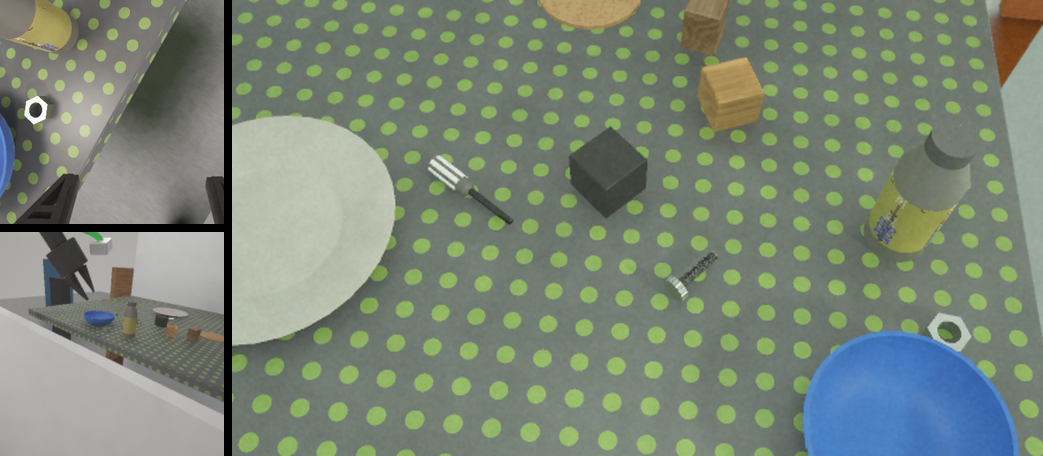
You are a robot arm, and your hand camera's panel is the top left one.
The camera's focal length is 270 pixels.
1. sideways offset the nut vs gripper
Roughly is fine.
left 118 mm
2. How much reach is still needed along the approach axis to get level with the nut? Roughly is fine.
approximately 162 mm
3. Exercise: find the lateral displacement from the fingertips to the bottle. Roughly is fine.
left 100 mm
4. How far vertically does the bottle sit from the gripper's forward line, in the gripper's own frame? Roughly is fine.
up 38 mm
